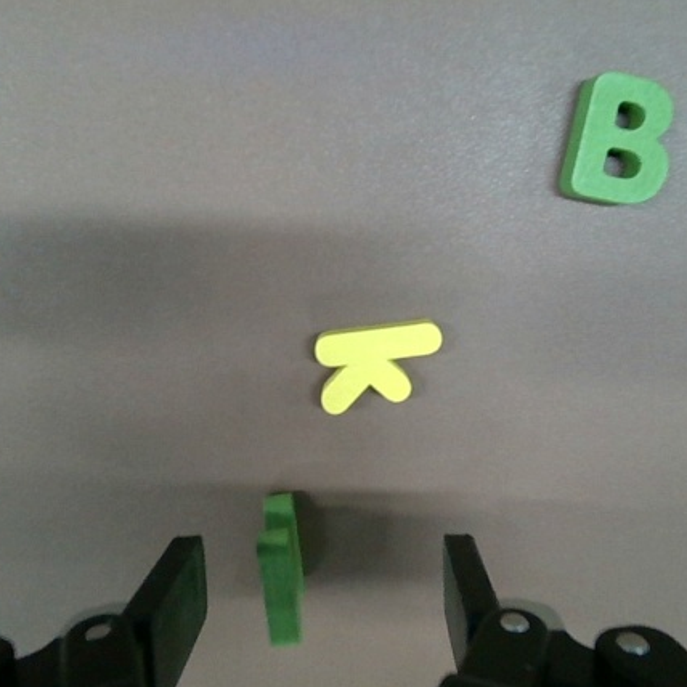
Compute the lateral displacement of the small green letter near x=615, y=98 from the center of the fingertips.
Right 0.074 m.
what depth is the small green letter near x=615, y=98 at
Approximately 0.155 m.
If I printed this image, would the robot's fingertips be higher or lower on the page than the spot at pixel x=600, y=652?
Higher.
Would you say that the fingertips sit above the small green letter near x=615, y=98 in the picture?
No.
